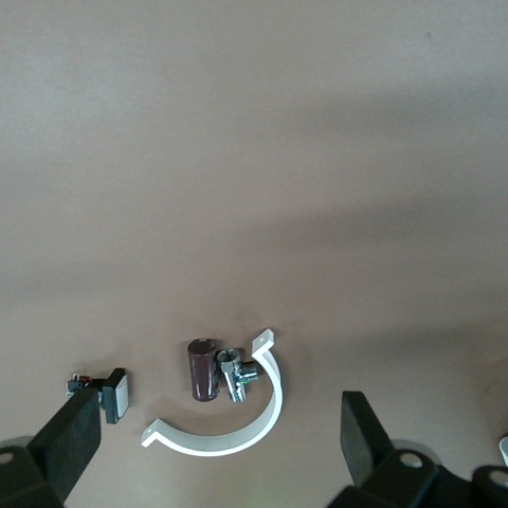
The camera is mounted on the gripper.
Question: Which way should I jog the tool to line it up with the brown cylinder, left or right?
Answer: Left

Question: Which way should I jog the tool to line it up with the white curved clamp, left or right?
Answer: Left

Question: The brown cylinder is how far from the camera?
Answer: Approx. 42.3 centimetres

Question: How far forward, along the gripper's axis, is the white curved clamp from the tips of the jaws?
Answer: Approx. 29.2 centimetres

